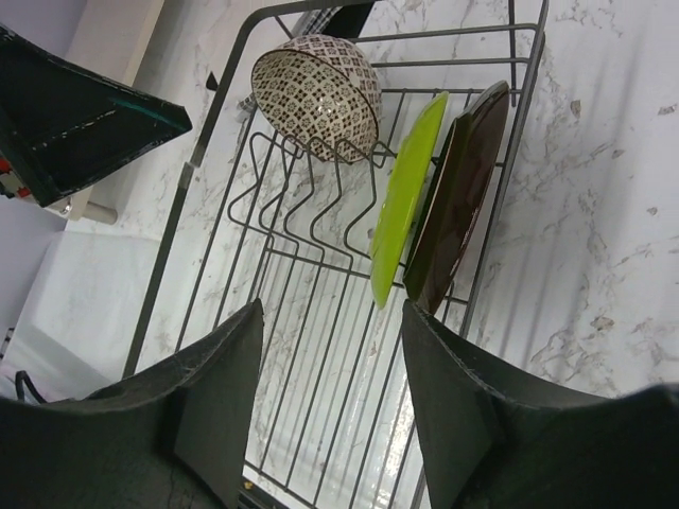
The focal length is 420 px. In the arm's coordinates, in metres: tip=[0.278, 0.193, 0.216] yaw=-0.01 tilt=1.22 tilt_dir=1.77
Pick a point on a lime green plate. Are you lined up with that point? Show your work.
Lime green plate: at (411, 164)
Where the gripper would land if it went straight down: (469, 348)
Gap right in the picture ≈ 0.011 m (as if seen from straight overhead; perspective puts the point's pixel left of the landing spot)
Gap up in the picture ≈ 0.088 m
Picture right, in the arm's axes = (cos(yaw), sin(yaw)) = (cos(-0.01), sin(-0.01)) = (1.000, -0.010)
Picture up, in the arm's axes = (-sin(yaw), cos(yaw)) = (0.010, 1.000)
Move = gap right × picture right + gap up × picture up = 0.011 × (1.000, -0.010) + 0.088 × (0.010, 1.000) = (0.012, 0.088) m
Target = tip + move = (0.278, 0.193) + (0.012, 0.088) = (0.290, 0.281) m
Distance to move = √(0.012² + 0.088²) = 0.089 m
Lined up (within 0.02 m)? 0.089 ≥ 0.02, so no
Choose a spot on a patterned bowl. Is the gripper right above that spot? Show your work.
Patterned bowl: at (314, 85)
Where the gripper would land if it went straight down: (469, 348)
Gap right in the picture ≈ -0.076 m
Gap up in the picture ≈ 0.201 m
Picture right, in the arm's axes = (cos(yaw), sin(yaw)) = (cos(-0.01), sin(-0.01)) = (1.000, -0.010)
Picture up, in the arm's axes = (-sin(yaw), cos(yaw)) = (0.010, 1.000)
Move = gap right × picture right + gap up × picture up = -0.076 × (1.000, -0.010) + 0.201 × (0.010, 1.000) = (-0.074, 0.202) m
Target = tip + move = (0.278, 0.193) + (-0.074, 0.202) = (0.204, 0.395) m
Distance to move = √((-0.074)² + 0.202²) = 0.215 m
Lined up (within 0.02 m)? 0.215 ≥ 0.02, so no
